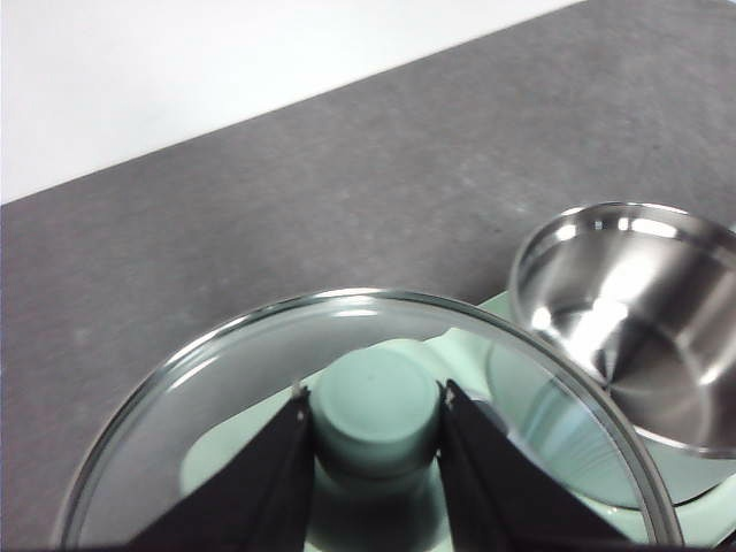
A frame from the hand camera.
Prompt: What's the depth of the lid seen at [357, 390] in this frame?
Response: About 113 mm

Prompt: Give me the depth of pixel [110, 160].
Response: About 552 mm

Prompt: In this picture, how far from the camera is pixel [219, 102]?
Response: About 574 mm

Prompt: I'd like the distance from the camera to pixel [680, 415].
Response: About 337 mm

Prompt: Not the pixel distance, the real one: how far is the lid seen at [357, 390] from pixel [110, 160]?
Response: About 538 mm

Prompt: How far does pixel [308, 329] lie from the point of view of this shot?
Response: About 188 mm

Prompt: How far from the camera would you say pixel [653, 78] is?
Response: About 651 mm

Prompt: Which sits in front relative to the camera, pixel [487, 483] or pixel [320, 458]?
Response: Pixel [487, 483]

